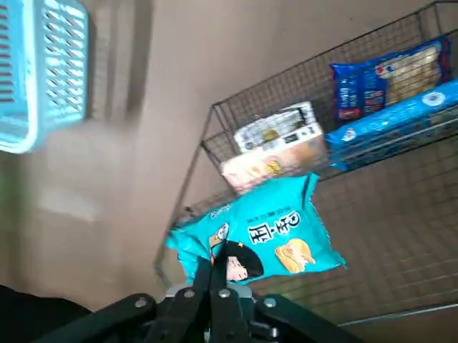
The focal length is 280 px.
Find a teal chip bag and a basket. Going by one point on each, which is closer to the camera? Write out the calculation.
Teal chip bag: at (270, 234), depth ≈ 14.6 cm
Basket: at (44, 32), depth ≈ 44.9 cm
Depths: 14.6 < 44.9
Closer: teal chip bag
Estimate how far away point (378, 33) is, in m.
0.504
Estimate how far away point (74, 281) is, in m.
0.819
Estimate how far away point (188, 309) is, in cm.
9.8
